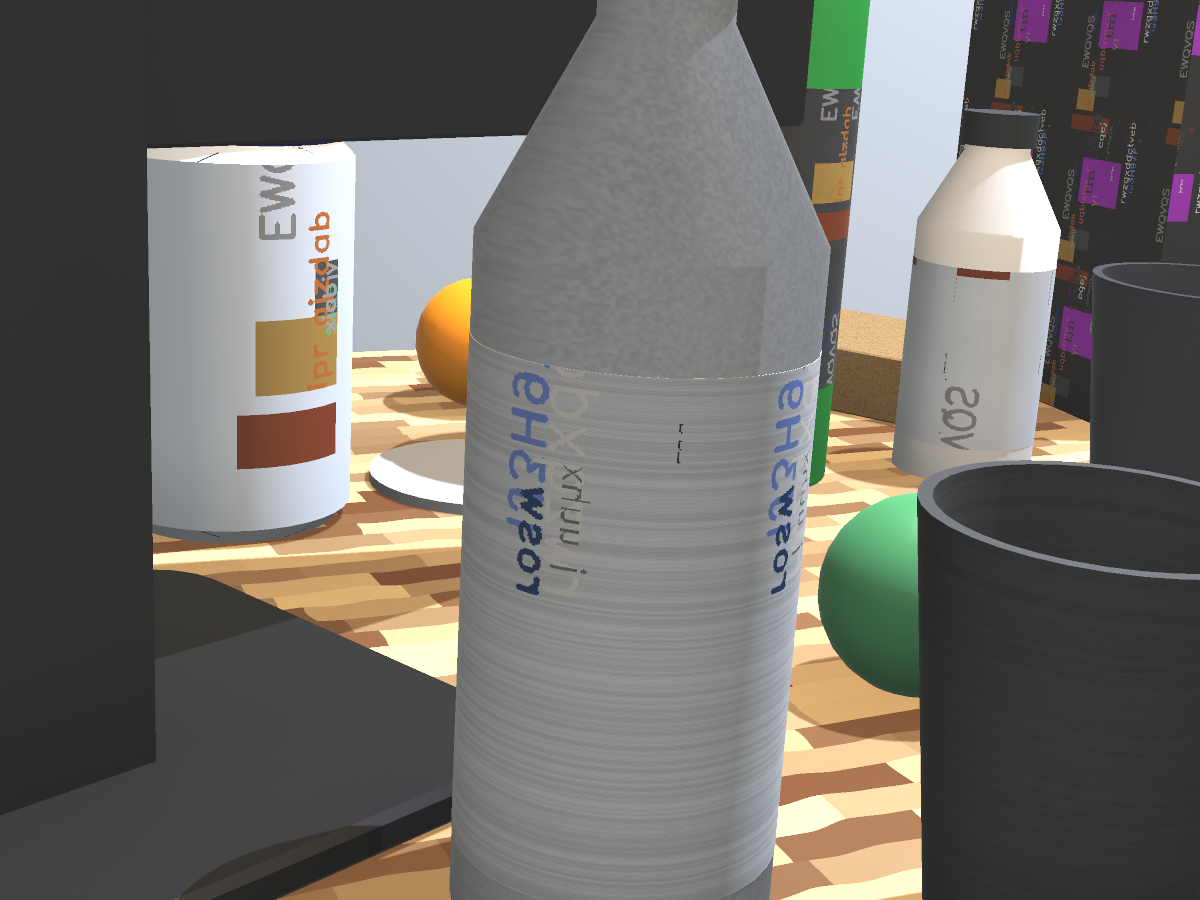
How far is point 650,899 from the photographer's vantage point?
0.321 metres

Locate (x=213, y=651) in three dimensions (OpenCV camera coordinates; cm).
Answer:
(-10.3, 5.4, 44.4)

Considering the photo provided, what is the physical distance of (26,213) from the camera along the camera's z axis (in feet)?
1.074

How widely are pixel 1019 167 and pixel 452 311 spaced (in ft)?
0.806

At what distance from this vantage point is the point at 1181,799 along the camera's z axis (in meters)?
0.304

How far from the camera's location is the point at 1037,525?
356 mm

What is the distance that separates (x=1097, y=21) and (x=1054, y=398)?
18.0 cm

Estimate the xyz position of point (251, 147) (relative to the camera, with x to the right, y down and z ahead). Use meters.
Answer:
(-0.110, -0.095, 0.525)

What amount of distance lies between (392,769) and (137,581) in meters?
0.072

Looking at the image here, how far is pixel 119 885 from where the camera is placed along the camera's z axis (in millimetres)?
329

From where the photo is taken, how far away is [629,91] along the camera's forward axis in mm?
295

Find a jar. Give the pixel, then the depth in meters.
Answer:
(250, 338), 0.536 meters

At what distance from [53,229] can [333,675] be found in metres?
0.149

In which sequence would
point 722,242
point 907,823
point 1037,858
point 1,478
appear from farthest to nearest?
point 907,823
point 1,478
point 1037,858
point 722,242

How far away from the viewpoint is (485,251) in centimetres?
30.6

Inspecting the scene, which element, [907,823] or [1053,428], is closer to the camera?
[907,823]

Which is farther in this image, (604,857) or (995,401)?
(995,401)

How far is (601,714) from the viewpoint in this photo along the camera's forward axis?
31.0 centimetres
